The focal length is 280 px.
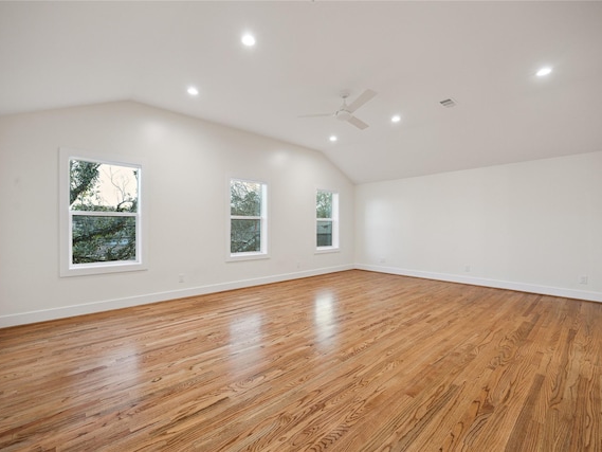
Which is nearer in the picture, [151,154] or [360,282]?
[151,154]

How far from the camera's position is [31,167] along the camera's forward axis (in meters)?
3.21

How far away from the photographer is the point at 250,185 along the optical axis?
5533 millimetres

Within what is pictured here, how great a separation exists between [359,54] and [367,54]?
87 millimetres

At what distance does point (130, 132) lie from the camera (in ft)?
13.0

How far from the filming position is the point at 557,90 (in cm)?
381

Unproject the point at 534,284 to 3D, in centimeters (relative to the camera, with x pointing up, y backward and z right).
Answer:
(-107, -527, 426)

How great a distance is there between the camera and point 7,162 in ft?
10.1

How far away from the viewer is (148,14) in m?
2.15

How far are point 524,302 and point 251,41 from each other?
5.42 metres

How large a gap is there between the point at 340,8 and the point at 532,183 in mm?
5119

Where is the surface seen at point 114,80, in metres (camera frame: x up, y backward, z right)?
(1.69, -3.14, -2.18)

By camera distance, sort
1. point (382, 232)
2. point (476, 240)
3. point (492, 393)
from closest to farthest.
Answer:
point (492, 393), point (476, 240), point (382, 232)

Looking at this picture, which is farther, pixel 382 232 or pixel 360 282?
pixel 382 232

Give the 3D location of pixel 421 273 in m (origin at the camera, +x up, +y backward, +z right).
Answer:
(-1.13, -6.71, 2.84)

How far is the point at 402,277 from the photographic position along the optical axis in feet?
21.9

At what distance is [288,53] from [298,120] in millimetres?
1901

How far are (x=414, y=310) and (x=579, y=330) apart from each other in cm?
176

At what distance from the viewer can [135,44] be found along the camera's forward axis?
99.1 inches

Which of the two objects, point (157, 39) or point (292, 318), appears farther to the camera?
point (292, 318)

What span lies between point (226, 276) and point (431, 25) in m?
4.43

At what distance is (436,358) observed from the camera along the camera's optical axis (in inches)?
102

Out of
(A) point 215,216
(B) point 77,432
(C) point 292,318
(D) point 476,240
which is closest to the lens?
(B) point 77,432
